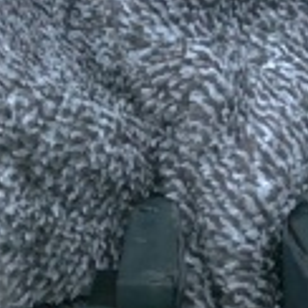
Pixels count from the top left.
| the spot at pixel (241, 117) to the grey towel at (210, 79) straight line | 0.3 inches. |
| the spot at pixel (208, 228) z-depth | 3.4 inches. |
| the grey towel at (210, 79) depth from viewpoint | 3.6 inches. |
| depth reading for the spot at pixel (8, 1) | 3.6 inches. |
